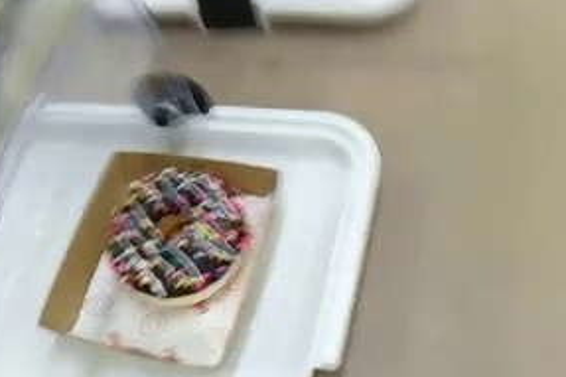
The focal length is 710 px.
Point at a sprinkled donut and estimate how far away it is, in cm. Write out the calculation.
Position in the image: (188, 263)
Edge pixels: (146, 295), (210, 175)
Size in pixels = √((210 - 146)² + (295 - 175)²) = 136 px
Physical size ≈ 8.9 cm
Distance from the camera = focal length × physical size / size in pixels = 710 × 8.9 / 136 = 46.5 cm
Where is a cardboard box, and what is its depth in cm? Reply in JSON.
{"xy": [253, 180], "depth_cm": 48.1}
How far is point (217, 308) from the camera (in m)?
0.456
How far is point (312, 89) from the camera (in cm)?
53.7
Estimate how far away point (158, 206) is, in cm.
46.6
